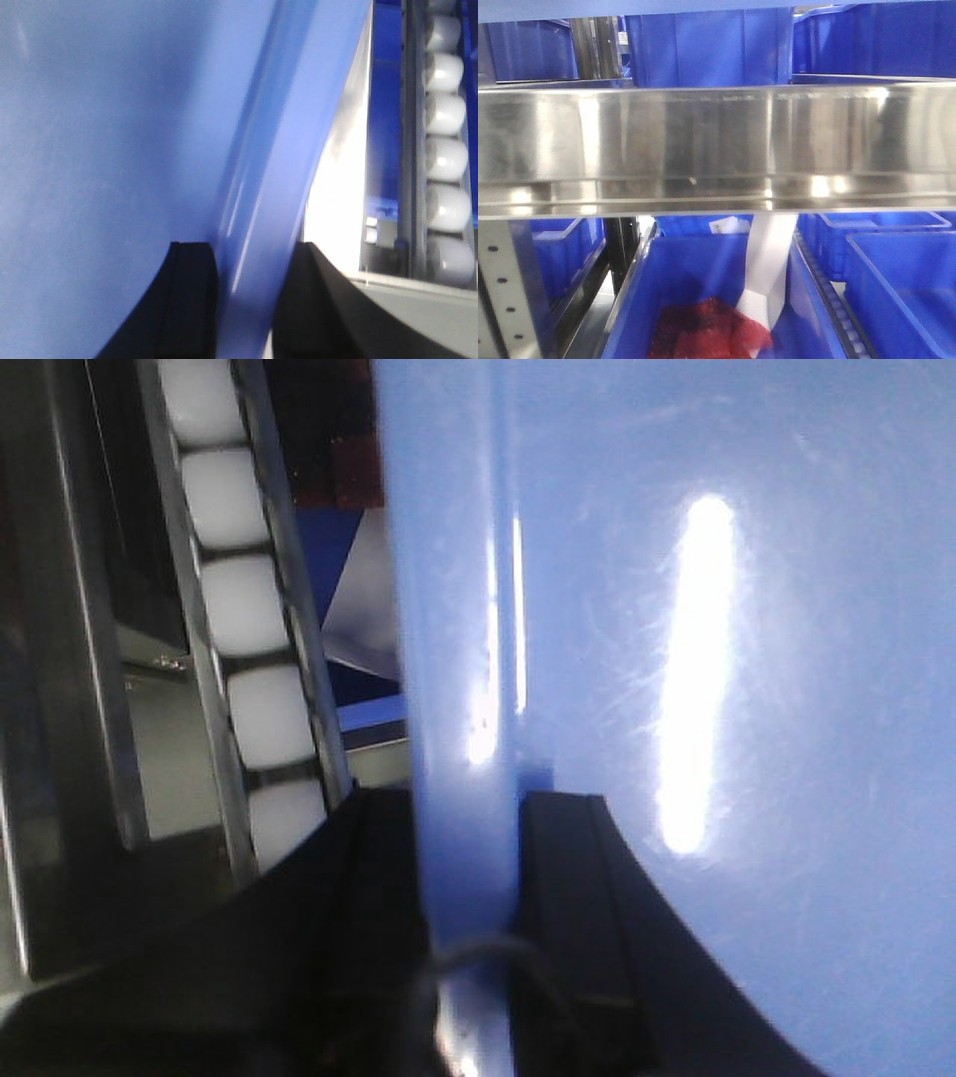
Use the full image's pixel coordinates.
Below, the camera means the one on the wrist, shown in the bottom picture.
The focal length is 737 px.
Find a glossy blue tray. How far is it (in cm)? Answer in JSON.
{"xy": [746, 658], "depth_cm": 14.4}
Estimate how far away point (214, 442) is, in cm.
22.8
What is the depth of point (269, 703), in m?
0.223
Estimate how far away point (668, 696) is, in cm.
14.2
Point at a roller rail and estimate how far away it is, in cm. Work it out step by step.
Location: (246, 613)
Endpoints: (188, 616), (309, 593)
Apparent span = √((309 − 188)² + (616 − 593)²) = 123 px
True span ≈ 3.6 cm
Depth = focal length × true span ÷ apparent span = 737 × 3.6 ÷ 123 = 21.6 cm
